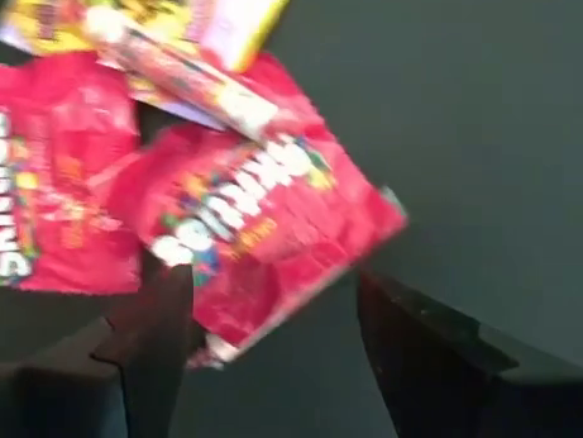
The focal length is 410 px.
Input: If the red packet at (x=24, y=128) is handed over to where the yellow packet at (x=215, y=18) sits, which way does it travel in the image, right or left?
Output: right
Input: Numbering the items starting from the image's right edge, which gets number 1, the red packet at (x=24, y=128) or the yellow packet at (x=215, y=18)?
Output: the yellow packet
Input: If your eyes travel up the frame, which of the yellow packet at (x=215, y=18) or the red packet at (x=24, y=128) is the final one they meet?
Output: the yellow packet
